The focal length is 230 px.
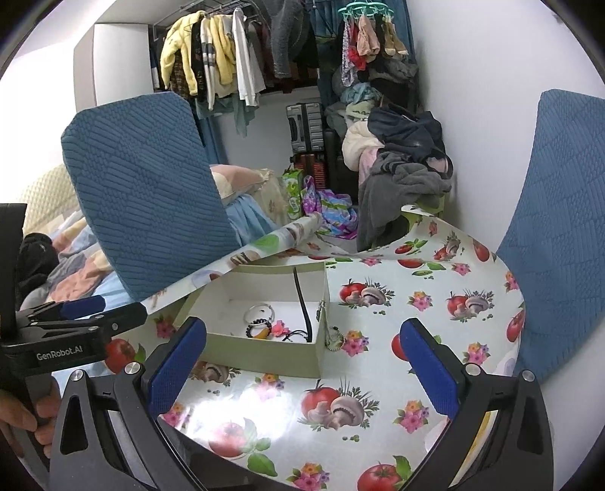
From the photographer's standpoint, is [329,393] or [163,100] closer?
[329,393]

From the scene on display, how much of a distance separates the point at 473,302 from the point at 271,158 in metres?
2.39

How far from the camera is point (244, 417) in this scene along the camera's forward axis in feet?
0.97

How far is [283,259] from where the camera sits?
2.074ft

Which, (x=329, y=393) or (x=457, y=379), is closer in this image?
(x=457, y=379)

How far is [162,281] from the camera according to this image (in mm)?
409

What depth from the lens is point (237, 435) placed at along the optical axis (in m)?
0.27

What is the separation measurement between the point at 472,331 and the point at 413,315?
13.6 cm

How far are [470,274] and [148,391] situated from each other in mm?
624

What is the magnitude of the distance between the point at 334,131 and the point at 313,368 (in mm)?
1583

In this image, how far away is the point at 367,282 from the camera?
509mm

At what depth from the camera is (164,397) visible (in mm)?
66

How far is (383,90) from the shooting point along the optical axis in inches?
48.37

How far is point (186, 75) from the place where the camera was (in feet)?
3.52

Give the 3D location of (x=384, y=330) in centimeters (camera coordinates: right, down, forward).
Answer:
(15.7, 14.8, 40.0)

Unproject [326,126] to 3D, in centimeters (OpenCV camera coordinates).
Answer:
(19.1, -94.5, 155.3)
